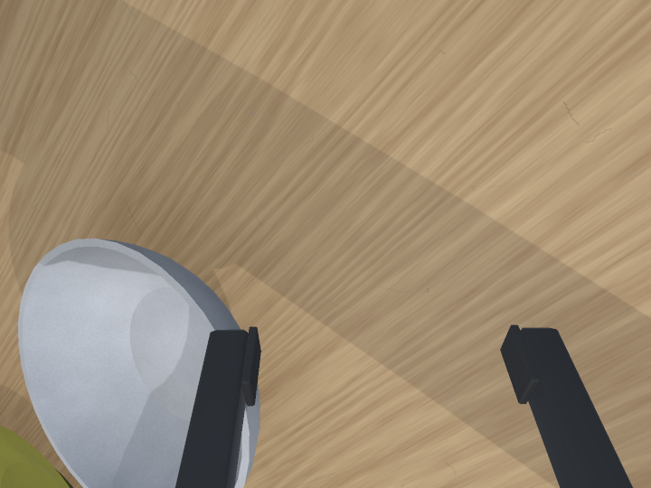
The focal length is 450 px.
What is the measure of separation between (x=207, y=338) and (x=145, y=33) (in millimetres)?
128

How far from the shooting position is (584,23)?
119 mm

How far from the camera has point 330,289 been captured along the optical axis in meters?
0.169

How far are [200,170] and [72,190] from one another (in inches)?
3.21

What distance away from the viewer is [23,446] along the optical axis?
26.4cm

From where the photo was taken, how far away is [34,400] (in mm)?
203

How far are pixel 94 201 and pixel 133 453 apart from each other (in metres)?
0.120

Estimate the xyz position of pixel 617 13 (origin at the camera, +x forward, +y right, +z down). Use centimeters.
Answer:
(11.5, 7.4, -5.9)

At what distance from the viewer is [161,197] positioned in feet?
0.646

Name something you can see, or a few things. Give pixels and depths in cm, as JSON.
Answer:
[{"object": "bowl", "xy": [120, 361], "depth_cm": 22.0}]

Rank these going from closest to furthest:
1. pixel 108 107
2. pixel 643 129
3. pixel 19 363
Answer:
pixel 643 129 → pixel 108 107 → pixel 19 363

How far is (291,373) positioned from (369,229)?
71 millimetres

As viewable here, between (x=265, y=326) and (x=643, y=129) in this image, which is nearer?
(x=643, y=129)

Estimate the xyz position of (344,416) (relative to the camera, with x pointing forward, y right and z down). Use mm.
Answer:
(178, 8, 68)

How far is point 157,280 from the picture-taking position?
19.8 cm

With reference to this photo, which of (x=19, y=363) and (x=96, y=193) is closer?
(x=96, y=193)

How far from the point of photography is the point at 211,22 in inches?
6.61

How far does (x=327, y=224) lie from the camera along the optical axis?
16.4cm
